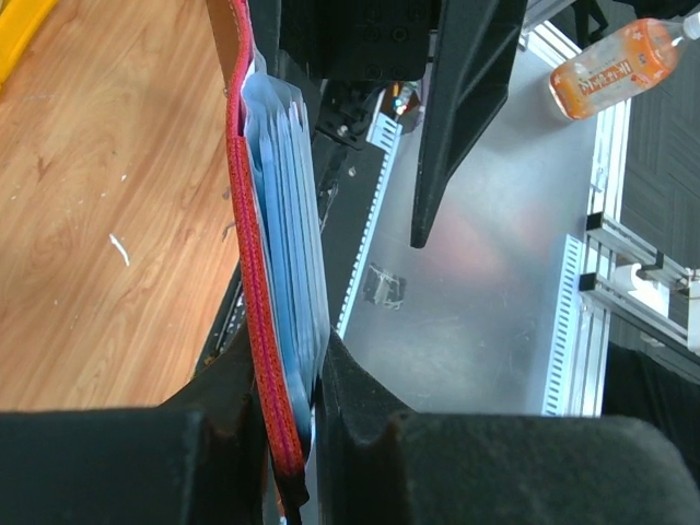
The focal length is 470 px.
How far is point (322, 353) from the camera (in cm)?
10.7
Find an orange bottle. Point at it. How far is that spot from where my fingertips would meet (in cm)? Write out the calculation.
Where the fingertips would meet: pixel (298, 326), depth ≈ 14.9 cm
Orange bottle: pixel (628, 62), depth ≈ 67.6 cm
Ahead = object depth - fingertip depth = 67.6 - 14.9 = 52.7 cm
Right of the fingertips ≈ 47.5 cm
Down from the fingertips ≈ -31.5 cm
Straight-line distance = √(ahead² + right² + down²) = √(52.7² + 47.5² + (-31.5)²) = 77.6 cm
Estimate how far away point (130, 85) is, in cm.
47.6
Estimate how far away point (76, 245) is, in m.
0.43
